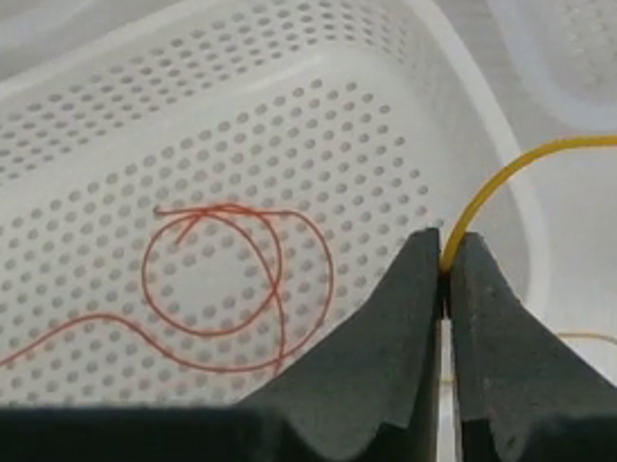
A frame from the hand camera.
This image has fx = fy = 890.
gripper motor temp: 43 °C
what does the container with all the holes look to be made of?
White plastic.

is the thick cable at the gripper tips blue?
No, it's yellow.

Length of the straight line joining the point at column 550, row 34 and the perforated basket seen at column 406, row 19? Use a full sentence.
Going straight from the point at column 550, row 34 to the perforated basket seen at column 406, row 19 covers 10.7 cm.

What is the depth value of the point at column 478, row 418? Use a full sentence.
The point at column 478, row 418 has a depth from the camera of 7.3 cm.

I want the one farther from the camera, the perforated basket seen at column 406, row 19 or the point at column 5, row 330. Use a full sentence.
Out of the perforated basket seen at column 406, row 19 and the point at column 5, row 330, the one further from the camera is the point at column 5, row 330.

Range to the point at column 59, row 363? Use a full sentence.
The depth of the point at column 59, row 363 is 53.1 cm.

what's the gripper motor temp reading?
The gripper motor is reading 43 °C.

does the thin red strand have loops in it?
Yes, the red strand curls into loops.

